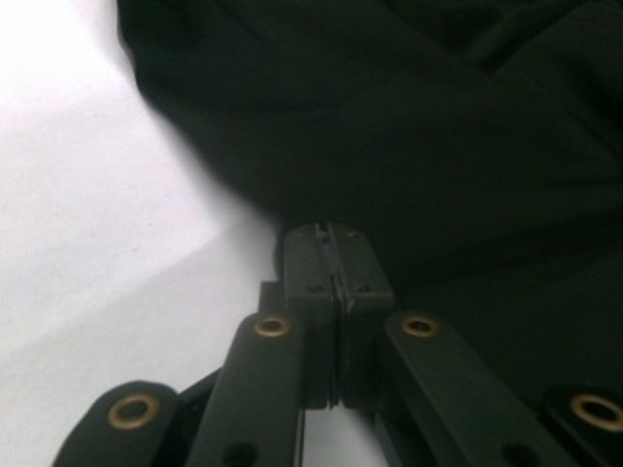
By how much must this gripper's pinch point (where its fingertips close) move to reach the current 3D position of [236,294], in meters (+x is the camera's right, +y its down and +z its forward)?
(-0.022, 0.009, 0.001)

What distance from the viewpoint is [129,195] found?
118 mm

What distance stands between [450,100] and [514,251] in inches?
2.58

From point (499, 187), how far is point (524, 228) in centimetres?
1.7

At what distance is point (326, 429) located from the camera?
97mm

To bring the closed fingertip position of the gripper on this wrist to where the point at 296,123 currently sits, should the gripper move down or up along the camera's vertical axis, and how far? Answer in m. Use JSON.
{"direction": "up", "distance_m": 0.042}

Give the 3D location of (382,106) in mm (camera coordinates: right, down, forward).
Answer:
(24, -44, 148)

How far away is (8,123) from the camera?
0.384 ft

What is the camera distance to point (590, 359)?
0.401 feet

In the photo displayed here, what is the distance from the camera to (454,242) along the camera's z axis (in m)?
0.125

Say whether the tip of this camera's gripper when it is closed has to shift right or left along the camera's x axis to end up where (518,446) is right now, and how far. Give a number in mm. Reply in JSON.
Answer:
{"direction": "right", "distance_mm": 23}

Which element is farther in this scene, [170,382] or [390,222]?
[390,222]

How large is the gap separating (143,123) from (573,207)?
0.153 metres

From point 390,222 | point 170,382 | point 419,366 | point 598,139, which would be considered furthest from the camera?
point 598,139

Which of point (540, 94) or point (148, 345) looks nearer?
point (148, 345)

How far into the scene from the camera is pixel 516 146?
0.552 feet

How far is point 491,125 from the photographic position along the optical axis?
16.9 centimetres

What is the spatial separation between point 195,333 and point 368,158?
0.073 metres

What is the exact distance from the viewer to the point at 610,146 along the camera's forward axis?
0.188 meters

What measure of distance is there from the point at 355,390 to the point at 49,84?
128mm

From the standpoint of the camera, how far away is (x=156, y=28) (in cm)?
13.8

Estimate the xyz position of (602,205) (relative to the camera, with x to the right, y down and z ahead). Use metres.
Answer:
(0.110, -0.011, 0.168)

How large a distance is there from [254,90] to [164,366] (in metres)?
0.088

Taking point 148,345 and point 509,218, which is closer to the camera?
point 148,345

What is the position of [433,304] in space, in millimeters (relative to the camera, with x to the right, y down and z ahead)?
(31, 19, 113)

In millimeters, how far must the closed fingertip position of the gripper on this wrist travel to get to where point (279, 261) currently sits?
10

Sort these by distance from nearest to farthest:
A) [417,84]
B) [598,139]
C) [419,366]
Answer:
[419,366] → [417,84] → [598,139]
